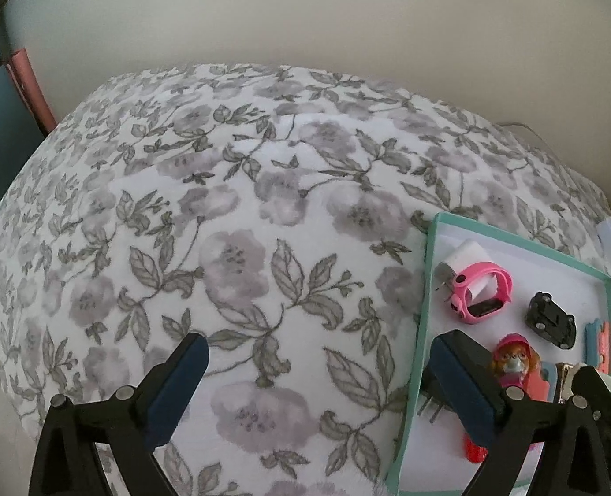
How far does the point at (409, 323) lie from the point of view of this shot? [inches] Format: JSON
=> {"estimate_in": 7.9}
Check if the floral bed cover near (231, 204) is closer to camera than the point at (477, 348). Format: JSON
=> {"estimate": false}
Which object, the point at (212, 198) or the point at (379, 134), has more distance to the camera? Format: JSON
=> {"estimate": "point at (379, 134)"}
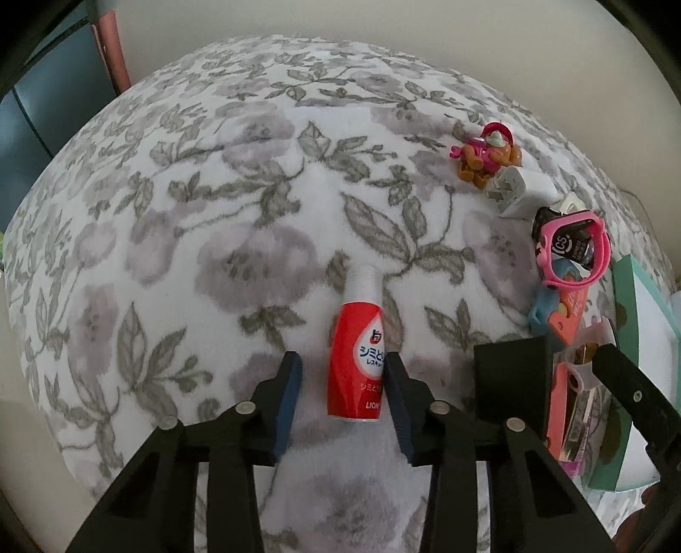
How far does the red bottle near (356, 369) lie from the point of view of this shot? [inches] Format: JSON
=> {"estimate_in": 4.2}
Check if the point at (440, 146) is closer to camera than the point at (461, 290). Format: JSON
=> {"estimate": false}
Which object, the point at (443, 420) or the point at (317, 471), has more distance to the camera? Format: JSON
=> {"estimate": "point at (317, 471)"}
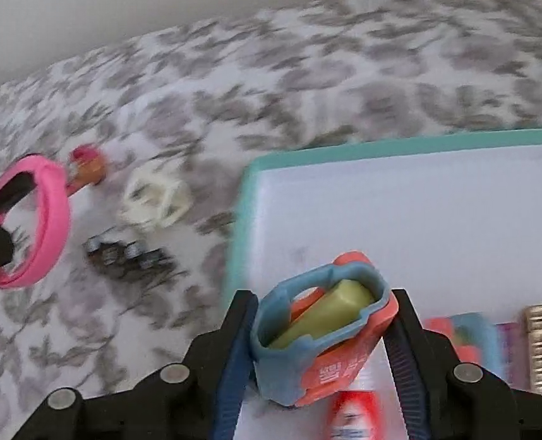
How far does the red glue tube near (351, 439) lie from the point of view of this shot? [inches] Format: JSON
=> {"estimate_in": 6.7}
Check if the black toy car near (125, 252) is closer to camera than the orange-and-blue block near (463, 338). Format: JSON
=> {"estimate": false}
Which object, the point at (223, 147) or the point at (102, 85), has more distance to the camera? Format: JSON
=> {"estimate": "point at (102, 85)"}
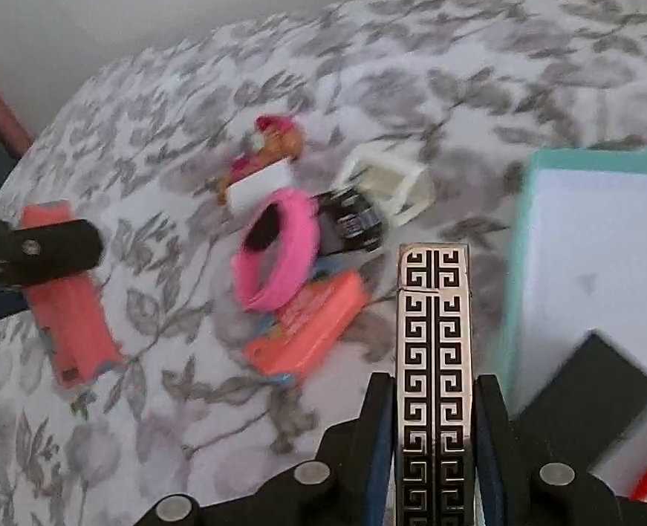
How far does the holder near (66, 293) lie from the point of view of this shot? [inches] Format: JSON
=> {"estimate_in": 6.0}
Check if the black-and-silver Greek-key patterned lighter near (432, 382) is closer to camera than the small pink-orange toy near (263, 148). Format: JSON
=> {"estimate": true}
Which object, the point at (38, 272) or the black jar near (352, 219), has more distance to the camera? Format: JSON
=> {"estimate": "black jar near (352, 219)"}
